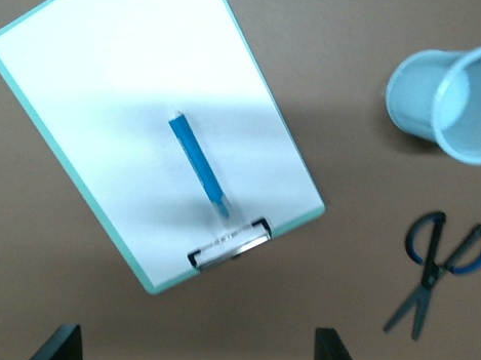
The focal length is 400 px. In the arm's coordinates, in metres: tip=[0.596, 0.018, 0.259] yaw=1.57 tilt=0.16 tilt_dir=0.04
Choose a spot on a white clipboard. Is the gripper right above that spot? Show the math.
White clipboard: at (139, 43)
Spot straight below the gripper: (213, 184)
Offset right in the image ≈ -0.066 m
Offset up in the image ≈ 0.136 m
Image right, in the arm's axes = (cos(yaw), sin(yaw)) = (cos(1.57), sin(1.57)) = (0.001, 1.000)
Image up, in the arm's axes = (-sin(yaw), cos(yaw)) = (-1.000, 0.001)
Move = offset right × image right + offset up × image up = -0.066 × (0.001, 1.000) + 0.136 × (-1.000, 0.001) = (-0.136, -0.066) m
Goal = tip + move = (0.596, 0.018) + (-0.136, -0.066) = (0.460, -0.048) m
Length of the move = √((-0.136)² + (-0.066)²) = 0.151 m
Lined up (within 0.02 m)? 0.151 ≥ 0.02, so no
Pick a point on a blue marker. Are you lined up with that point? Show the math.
Blue marker: at (181, 127)
Spot straight below the gripper: (213, 184)
Offset right in the image ≈ -0.029 m
Offset up in the image ≈ 0.058 m
Image right, in the arm's axes = (cos(yaw), sin(yaw)) = (cos(1.57), sin(1.57)) = (0.001, 1.000)
Image up, in the arm's axes = (-sin(yaw), cos(yaw)) = (-1.000, 0.001)
Move = offset right × image right + offset up × image up = -0.029 × (0.001, 1.000) + 0.058 × (-1.000, 0.001) = (-0.058, -0.029) m
Goal = tip + move = (0.596, 0.018) + (-0.058, -0.029) = (0.538, -0.011) m
Length of the move = √((-0.058)² + (-0.029)²) = 0.065 m
Lined up (within 0.02 m)? 0.065 ≥ 0.02, so no
